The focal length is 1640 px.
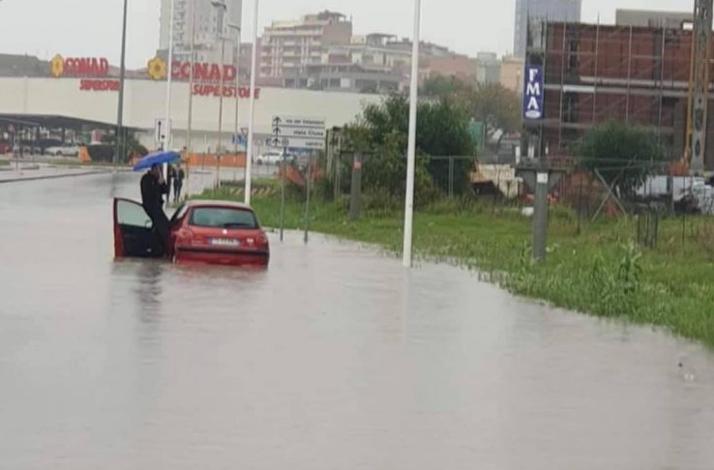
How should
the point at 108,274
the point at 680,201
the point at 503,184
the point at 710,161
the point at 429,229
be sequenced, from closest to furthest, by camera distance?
the point at 108,274 < the point at 429,229 < the point at 680,201 < the point at 503,184 < the point at 710,161

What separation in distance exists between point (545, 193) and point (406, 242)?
2807mm

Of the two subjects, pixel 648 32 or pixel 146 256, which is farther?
pixel 648 32

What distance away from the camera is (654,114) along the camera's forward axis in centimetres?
7665

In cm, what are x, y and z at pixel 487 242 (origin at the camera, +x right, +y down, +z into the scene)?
(306, 17, 3868)

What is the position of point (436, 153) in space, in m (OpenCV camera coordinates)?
(2.81, -2.88, 57.85)

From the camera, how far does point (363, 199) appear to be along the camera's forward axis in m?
51.8

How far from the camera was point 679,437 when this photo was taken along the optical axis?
488 inches

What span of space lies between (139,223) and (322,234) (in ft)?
42.0

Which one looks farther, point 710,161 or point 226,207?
point 710,161

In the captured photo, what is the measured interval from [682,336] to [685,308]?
2.27 m

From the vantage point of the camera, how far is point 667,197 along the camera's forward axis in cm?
4928

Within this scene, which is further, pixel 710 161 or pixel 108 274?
pixel 710 161

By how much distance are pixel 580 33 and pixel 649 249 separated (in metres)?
44.1

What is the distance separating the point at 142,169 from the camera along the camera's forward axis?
112 ft

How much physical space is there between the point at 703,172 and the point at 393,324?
48.6 m

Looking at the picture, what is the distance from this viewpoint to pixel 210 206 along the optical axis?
98.6 feet

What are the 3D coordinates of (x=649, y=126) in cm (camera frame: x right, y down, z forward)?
(1341, -499, 7540)

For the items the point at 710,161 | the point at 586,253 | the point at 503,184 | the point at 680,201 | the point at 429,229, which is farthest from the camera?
the point at 710,161

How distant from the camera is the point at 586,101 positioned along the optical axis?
77.1m

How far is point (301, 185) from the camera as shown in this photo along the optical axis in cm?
6321

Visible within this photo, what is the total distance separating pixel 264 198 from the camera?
6360cm

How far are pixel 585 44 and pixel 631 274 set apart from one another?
5452 centimetres
